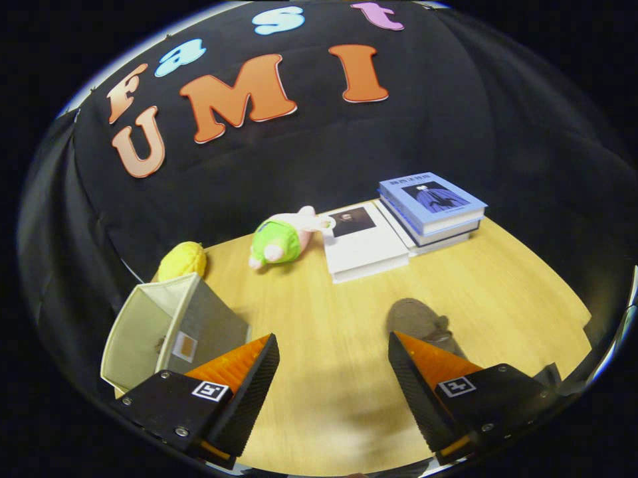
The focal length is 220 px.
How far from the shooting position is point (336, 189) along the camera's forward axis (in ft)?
2.46

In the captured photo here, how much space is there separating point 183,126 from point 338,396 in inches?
36.06

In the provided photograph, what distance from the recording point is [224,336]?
292 millimetres

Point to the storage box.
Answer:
(167,332)

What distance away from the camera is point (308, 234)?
522mm

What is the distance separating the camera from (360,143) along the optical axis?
0.66 meters

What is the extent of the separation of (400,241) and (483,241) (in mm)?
216

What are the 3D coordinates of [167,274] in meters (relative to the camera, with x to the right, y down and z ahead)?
(-0.417, 0.105, 0.484)

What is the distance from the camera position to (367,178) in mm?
732

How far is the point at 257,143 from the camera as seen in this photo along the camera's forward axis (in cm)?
63.4

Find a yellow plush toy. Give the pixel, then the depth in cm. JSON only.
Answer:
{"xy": [183, 259], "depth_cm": 51.5}

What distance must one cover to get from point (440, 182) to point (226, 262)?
0.65m

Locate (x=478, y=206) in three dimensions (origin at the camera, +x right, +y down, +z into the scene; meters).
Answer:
(0.321, -0.081, 0.352)

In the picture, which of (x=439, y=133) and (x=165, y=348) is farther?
(x=439, y=133)

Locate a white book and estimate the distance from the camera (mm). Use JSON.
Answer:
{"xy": [362, 249], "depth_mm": 436}

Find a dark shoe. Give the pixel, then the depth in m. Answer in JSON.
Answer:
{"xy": [423, 322], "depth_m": 0.238}

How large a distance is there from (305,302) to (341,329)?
10.2 cm

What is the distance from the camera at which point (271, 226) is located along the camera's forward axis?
45.4 cm

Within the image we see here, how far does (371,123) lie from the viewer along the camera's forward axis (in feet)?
2.02

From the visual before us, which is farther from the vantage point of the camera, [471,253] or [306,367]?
[471,253]

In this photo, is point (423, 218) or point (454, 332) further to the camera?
point (423, 218)
